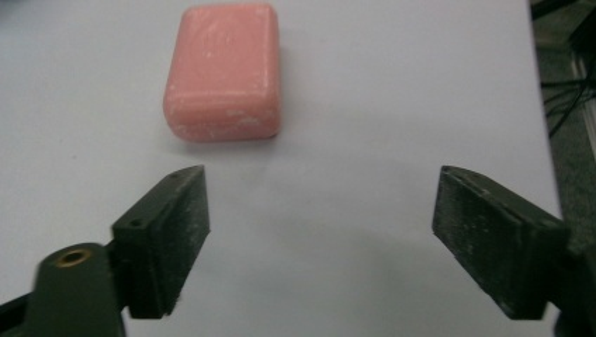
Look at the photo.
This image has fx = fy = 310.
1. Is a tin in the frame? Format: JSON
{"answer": false}
2. How far back from the lens is the point at [447, 110]? (in centimeters) Format: JSON
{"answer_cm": 15.2}
3. Can you tell how far the point at [277, 120] is from the camera? (in centimeters) Format: JSON
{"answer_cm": 14.2}
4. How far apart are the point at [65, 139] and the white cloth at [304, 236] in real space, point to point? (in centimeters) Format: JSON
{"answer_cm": null}
